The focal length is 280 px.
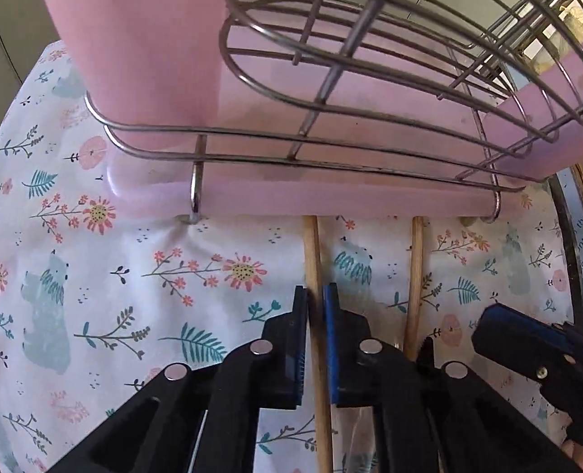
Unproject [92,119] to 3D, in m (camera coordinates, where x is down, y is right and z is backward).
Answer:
(-0.072, -0.130, -0.133)

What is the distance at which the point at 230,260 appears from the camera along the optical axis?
0.440 feet

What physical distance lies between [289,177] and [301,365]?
0.074m

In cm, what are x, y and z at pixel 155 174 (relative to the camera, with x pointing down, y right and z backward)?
(-2.5, -5.7, -10.3)

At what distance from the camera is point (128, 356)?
0.110 m

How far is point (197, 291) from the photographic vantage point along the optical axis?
12.6 centimetres

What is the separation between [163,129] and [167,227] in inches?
2.43

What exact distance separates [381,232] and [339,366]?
0.097 meters

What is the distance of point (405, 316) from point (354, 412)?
0.061 m

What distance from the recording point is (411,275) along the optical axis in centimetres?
15.1

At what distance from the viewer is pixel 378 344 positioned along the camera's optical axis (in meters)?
0.082

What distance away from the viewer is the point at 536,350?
7.9cm

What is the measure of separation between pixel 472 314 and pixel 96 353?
22.6cm

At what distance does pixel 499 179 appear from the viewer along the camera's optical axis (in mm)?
143

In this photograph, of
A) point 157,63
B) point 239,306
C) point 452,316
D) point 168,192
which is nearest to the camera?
point 157,63

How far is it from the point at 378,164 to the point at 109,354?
163mm

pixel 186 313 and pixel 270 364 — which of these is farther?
pixel 186 313

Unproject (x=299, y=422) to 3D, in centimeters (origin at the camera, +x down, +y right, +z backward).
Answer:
(9.4, 0.2, -11.8)

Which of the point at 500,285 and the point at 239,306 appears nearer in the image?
the point at 239,306

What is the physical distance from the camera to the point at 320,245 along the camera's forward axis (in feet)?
0.476

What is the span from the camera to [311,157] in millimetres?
117

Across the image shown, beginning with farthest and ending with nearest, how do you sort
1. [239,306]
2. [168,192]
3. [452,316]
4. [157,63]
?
1. [452,316]
2. [239,306]
3. [168,192]
4. [157,63]

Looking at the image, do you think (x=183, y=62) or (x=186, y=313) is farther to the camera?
(x=186, y=313)
